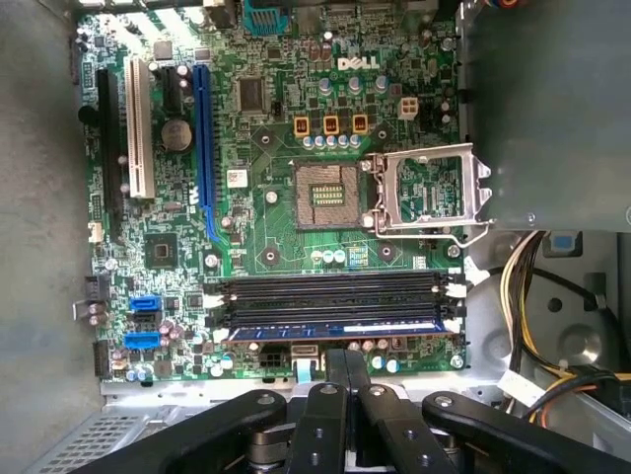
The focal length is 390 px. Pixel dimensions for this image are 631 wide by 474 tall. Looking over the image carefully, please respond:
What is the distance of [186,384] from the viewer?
26.8 centimetres

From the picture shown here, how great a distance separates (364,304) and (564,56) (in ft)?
0.535

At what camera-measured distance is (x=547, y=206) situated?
16.9 cm

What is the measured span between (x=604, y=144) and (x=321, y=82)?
0.159m

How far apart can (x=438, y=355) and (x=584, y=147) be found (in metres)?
0.156

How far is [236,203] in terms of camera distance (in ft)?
0.830

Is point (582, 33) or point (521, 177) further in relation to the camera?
point (521, 177)

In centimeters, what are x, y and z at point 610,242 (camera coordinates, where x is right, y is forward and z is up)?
(19.8, 25.9, -0.1)

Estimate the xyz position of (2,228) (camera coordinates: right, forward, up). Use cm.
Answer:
(-15.7, 19.3, 0.6)

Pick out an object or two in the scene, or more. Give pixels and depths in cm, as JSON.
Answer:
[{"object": "ram", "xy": [335, 330], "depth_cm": 23.6}]

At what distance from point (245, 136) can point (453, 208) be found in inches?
5.57

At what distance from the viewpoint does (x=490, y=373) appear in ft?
0.866

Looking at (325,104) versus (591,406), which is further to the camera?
(325,104)

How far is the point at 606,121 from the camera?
13.1 centimetres

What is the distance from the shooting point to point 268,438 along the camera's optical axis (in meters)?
0.102

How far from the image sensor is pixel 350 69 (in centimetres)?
24.8

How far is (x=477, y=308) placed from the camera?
0.857 ft

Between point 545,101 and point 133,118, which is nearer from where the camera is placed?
point 545,101
